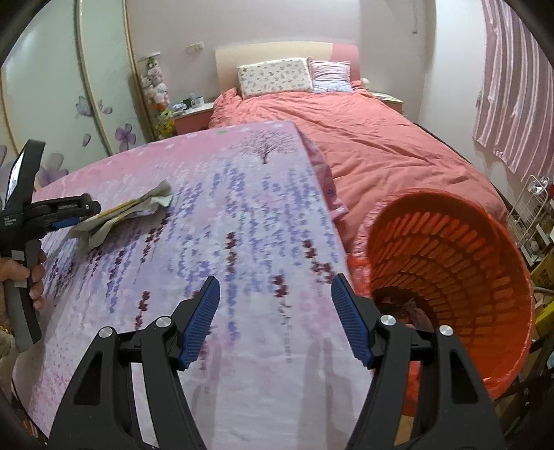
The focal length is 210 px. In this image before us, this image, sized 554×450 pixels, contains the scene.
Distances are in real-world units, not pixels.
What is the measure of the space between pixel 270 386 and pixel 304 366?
0.025 metres

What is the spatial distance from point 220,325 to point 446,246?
342mm

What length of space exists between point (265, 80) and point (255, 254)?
1.948m

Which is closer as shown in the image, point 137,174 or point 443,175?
point 137,174

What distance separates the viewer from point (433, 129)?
2.029m

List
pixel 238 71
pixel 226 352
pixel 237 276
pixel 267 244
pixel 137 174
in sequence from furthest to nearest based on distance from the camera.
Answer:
pixel 238 71 > pixel 137 174 > pixel 267 244 > pixel 237 276 > pixel 226 352

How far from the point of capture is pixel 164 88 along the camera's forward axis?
1.578m

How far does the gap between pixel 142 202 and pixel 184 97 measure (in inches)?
86.44

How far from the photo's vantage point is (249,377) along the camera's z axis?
0.358 ft

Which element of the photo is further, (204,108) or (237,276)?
(204,108)

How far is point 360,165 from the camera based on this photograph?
0.759 m

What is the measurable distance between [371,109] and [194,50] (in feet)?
5.733

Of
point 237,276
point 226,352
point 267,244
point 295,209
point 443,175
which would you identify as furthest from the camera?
point 443,175

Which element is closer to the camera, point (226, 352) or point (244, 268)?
point (226, 352)

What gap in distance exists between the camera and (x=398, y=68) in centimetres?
174.1

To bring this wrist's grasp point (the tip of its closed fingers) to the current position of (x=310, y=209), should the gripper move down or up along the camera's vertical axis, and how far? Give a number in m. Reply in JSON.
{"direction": "up", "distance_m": 0.053}

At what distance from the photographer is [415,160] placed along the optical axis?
2.550 feet

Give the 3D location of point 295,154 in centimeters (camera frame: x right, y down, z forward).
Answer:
(2.6, -10.2, 29.8)

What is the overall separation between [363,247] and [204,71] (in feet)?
7.461

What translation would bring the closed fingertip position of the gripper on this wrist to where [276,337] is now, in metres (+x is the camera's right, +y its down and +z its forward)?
(-0.002, 0.038, -0.001)

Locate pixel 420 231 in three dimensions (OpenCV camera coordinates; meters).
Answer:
(0.219, 0.009, 0.274)

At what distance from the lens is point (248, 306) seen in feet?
0.480

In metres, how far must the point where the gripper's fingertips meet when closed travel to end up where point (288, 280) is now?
0.032

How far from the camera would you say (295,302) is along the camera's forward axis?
14.6 cm

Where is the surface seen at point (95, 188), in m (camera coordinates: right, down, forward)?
(-0.355, -0.072, 0.302)

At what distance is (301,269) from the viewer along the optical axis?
0.166 metres

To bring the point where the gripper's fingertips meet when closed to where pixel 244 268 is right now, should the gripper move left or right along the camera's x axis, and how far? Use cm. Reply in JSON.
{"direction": "left", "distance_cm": 2.7}
